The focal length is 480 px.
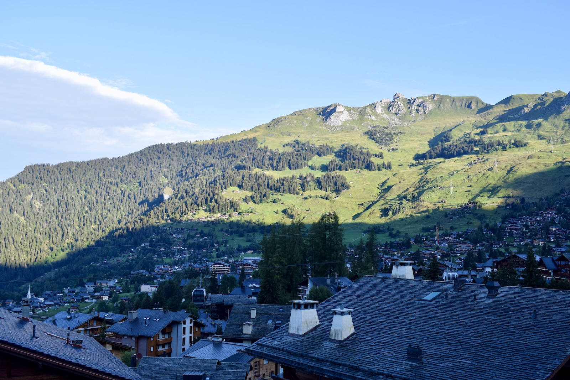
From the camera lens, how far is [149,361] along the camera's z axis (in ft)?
103

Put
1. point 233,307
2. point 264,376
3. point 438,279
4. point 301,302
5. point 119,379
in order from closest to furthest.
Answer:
point 119,379
point 301,302
point 264,376
point 233,307
point 438,279

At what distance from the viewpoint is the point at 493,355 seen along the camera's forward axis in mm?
12922

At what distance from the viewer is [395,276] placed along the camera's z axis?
2067 cm

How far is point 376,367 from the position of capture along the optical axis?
1366cm

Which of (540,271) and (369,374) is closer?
(369,374)

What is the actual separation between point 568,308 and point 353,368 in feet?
21.6

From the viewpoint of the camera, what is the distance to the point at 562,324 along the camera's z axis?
13.4 m

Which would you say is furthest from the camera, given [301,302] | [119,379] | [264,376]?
[264,376]

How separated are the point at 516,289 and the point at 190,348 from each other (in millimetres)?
36503

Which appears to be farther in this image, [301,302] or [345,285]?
[345,285]

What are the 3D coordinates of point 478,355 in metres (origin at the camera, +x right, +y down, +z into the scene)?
(5.34, 4.56, 13.12)

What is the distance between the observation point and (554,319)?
45.0ft

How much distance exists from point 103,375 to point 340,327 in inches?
287

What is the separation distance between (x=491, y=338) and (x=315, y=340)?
5531 mm

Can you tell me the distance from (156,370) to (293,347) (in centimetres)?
1689

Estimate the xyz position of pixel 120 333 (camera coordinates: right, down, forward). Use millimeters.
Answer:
(-21606, 18821, 62562)

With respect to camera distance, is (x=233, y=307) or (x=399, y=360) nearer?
(x=399, y=360)

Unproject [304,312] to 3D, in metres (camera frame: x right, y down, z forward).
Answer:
(0.70, 4.30, 16.77)

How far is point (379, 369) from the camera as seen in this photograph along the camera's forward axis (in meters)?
13.5

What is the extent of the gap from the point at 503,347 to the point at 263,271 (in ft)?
198

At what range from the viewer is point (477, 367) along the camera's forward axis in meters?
12.6

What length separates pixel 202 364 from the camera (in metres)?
31.2
